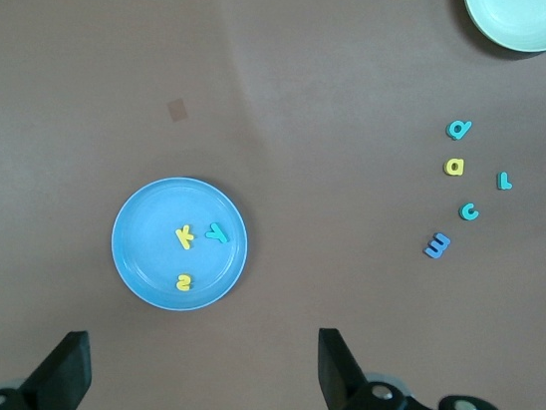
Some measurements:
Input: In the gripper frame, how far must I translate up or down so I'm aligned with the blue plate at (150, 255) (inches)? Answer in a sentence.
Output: The up/down offset of the blue plate at (150, 255) from the tool axis, in the gripper's own frame, is 2.9 inches down.
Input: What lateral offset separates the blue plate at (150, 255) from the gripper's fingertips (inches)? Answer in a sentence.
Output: Centering the tool tip on the blue plate at (150, 255) calls for a sideways translation of 4.3 inches to the left.
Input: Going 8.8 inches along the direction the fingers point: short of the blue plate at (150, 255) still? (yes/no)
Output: yes
